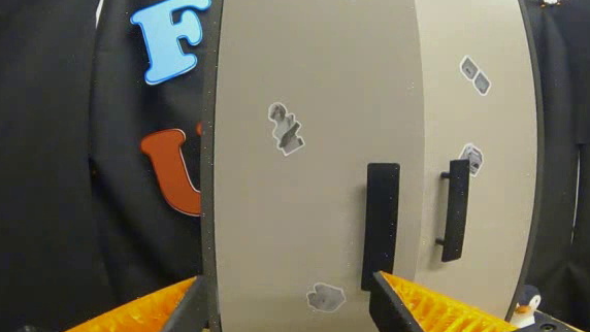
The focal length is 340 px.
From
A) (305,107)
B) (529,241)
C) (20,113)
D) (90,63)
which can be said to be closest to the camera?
(305,107)

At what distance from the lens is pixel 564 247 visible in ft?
3.347

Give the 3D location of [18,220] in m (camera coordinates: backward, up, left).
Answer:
(-0.605, -0.177, 0.686)

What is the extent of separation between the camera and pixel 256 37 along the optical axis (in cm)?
37.8

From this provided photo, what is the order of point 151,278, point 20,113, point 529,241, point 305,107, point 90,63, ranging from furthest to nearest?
point 151,278
point 90,63
point 20,113
point 529,241
point 305,107

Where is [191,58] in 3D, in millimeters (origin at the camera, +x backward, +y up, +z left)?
(-941, 370, 321)

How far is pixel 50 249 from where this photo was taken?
70.9cm

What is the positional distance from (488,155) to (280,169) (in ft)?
0.982

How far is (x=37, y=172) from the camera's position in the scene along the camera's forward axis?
682mm

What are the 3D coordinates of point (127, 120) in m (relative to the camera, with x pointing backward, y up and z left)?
(-0.946, 0.152, 0.527)

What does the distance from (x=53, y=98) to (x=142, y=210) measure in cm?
49.3

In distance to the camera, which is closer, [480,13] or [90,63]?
[480,13]

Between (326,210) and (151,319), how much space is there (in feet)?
0.915

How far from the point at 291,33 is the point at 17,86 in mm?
716

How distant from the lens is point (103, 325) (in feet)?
0.312

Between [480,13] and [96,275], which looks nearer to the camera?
[480,13]

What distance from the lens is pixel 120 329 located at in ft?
0.314

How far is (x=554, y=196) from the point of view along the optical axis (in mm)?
982

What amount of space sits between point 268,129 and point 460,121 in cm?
26.0

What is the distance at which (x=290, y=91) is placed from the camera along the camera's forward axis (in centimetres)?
37.4

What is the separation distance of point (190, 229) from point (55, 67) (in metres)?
0.705

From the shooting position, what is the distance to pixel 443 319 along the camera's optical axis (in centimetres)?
10.7

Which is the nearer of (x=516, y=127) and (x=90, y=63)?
(x=516, y=127)
